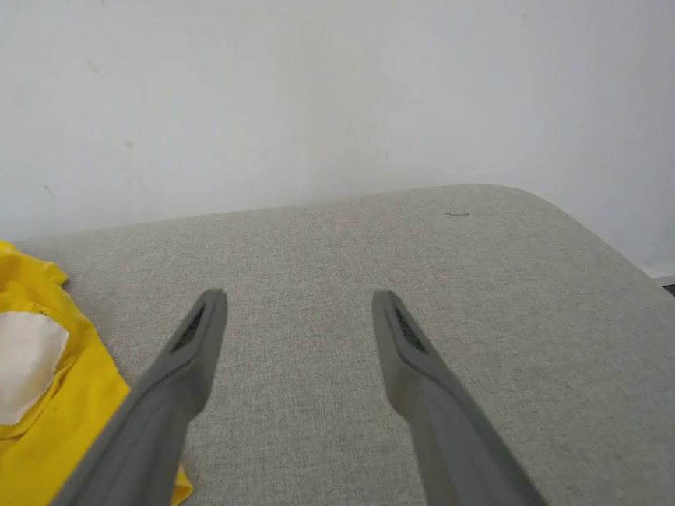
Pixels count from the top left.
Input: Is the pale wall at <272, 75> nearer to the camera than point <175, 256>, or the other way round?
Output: Point <175, 256>.
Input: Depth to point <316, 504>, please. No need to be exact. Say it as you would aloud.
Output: Fifteen centimetres.
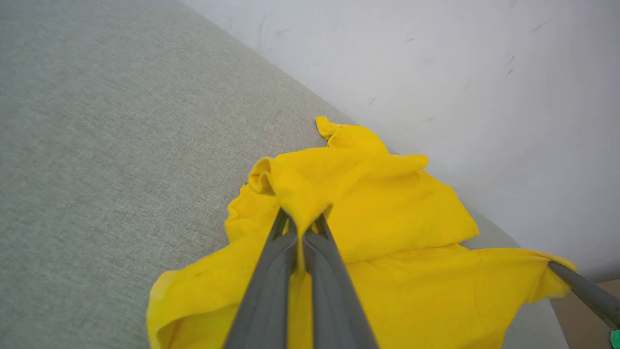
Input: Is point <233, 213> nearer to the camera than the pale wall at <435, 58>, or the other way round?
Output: Point <233, 213>.
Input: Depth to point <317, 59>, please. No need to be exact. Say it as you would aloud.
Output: Forty-eight centimetres.
